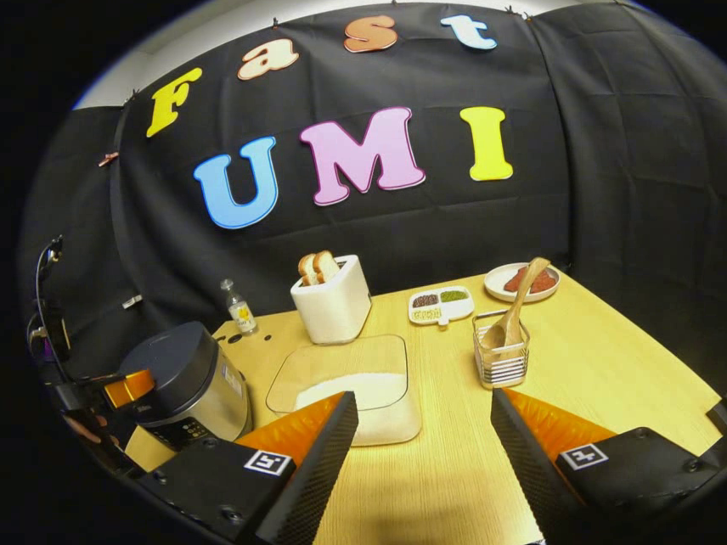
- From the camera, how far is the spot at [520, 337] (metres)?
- 0.336 metres.
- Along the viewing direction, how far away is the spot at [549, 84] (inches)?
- 24.7 inches.
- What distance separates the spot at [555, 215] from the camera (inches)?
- 32.0 inches.
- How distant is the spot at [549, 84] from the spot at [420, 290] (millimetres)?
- 1074 millimetres.
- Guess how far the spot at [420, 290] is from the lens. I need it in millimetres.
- 762 millimetres.
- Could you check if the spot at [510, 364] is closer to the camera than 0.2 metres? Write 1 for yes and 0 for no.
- 0
